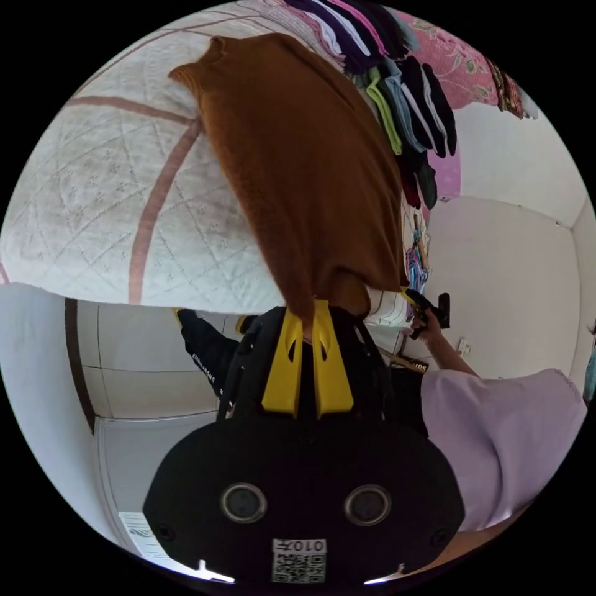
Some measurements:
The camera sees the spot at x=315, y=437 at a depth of 5 cm.
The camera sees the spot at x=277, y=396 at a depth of 6 cm.
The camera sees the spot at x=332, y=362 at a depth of 8 cm.
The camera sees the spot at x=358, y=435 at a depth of 5 cm.
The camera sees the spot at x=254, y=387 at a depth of 7 cm.
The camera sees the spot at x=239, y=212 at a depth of 15 cm.
